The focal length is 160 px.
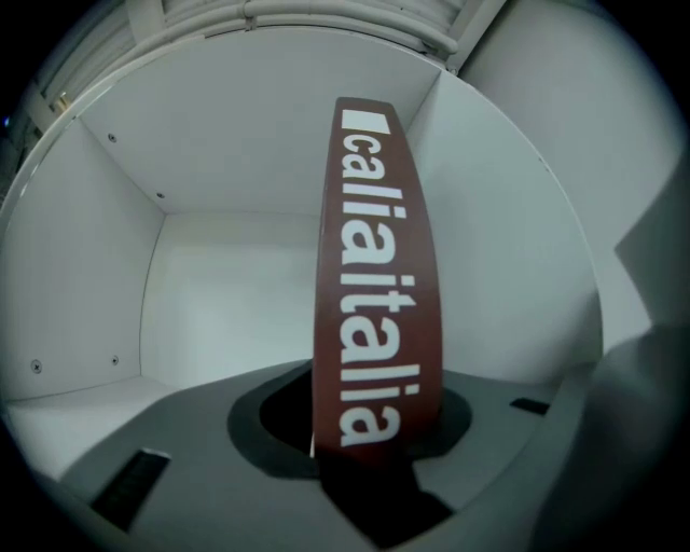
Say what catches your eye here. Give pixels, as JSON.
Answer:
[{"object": "brown book", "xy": [376, 271]}]

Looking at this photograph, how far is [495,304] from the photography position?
0.06 meters

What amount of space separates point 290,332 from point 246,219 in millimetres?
192

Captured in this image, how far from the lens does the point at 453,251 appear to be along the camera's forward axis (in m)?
0.09

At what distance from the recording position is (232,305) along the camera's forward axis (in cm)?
20.4

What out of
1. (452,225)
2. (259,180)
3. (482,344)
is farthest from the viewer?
(259,180)

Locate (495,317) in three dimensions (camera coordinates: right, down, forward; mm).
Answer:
(73, 21, 61)

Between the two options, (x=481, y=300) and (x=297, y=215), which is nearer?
(x=481, y=300)

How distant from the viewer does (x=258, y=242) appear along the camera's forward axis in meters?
0.23

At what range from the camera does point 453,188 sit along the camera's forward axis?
0.285 ft

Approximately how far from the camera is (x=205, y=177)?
0.16 meters

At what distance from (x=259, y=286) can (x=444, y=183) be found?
9.56 inches

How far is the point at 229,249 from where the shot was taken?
0.717ft

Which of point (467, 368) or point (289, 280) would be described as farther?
point (289, 280)

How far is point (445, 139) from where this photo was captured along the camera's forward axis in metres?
0.09

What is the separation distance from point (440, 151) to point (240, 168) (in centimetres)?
21.2

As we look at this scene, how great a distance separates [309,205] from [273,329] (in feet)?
0.63

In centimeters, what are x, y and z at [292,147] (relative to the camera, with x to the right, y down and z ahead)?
(-5.6, -13.5, 14.1)
